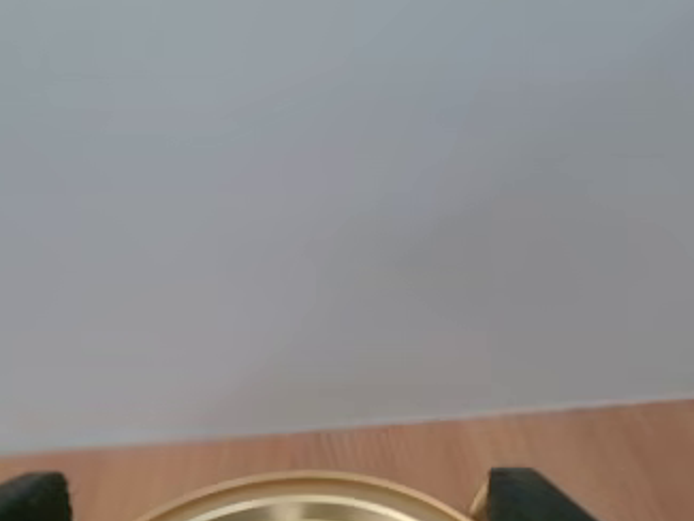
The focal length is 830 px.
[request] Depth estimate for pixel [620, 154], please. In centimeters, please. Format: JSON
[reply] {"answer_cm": 38.9}
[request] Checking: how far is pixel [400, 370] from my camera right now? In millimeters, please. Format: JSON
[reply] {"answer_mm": 440}
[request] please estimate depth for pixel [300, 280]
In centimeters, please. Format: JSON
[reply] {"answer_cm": 41.4}
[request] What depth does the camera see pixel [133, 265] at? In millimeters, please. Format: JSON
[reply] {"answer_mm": 407}
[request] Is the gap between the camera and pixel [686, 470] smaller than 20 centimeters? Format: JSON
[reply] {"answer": false}
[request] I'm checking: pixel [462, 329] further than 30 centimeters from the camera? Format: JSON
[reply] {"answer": true}
